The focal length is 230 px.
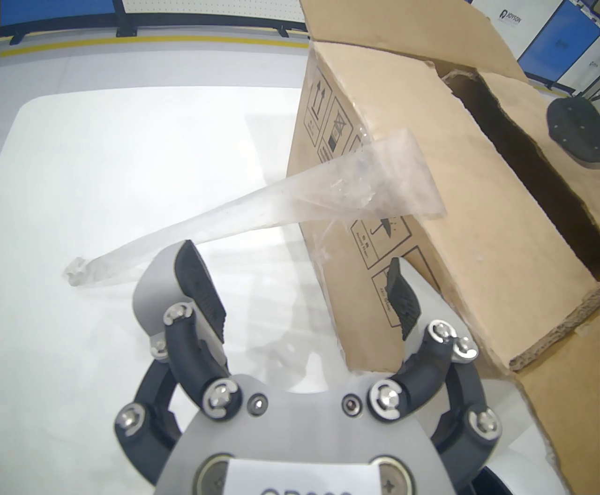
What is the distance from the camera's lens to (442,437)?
0.063 m

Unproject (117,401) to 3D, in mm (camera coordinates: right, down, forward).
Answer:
(-152, 124, 169)

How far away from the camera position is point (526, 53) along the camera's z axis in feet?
7.846

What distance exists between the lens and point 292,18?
5.570 ft

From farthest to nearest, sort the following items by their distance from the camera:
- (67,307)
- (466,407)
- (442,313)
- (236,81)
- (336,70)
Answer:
(236,81) > (67,307) > (336,70) > (442,313) > (466,407)

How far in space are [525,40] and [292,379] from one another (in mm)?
4193

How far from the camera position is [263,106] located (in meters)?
0.367

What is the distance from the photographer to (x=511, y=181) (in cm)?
13.8

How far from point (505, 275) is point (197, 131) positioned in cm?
37.3

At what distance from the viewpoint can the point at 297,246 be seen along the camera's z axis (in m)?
0.264

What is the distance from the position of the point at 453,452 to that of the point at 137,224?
0.979 feet

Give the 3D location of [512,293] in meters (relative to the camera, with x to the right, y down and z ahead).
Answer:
(0.097, 0.022, 0.101)

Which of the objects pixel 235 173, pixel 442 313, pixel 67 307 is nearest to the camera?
pixel 442 313

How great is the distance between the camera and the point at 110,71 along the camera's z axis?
125.0 cm

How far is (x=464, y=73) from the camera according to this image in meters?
0.221

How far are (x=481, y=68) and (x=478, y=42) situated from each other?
5.0cm

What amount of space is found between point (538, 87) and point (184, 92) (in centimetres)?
481.2

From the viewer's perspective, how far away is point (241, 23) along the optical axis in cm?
164.6

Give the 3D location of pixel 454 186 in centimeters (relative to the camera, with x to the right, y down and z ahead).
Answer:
(8.4, -3.5, 12.5)

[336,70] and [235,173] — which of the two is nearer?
[336,70]

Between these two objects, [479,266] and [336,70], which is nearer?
[479,266]

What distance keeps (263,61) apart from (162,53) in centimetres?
68.2
